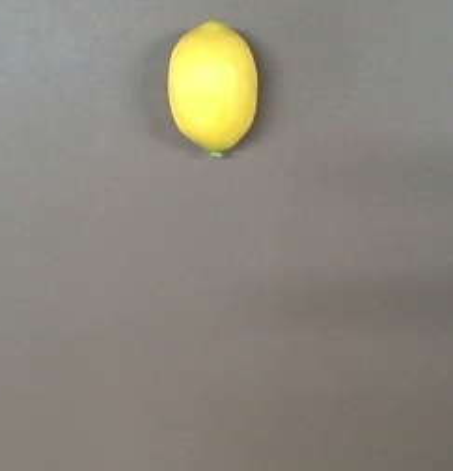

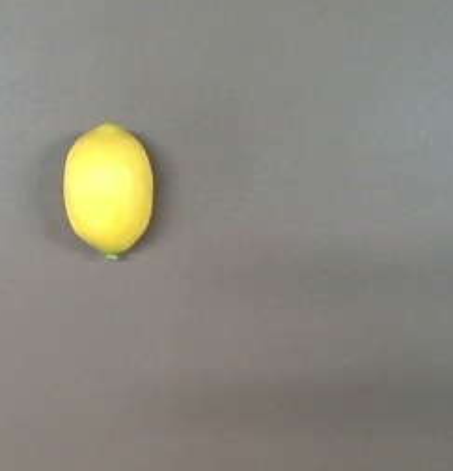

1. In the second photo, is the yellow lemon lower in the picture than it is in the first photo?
yes
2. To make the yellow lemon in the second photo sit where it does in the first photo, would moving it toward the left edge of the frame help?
no
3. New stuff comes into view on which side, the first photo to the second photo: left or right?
right
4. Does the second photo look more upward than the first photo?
yes
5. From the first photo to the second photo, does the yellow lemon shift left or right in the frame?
left
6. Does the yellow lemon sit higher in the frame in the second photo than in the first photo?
no
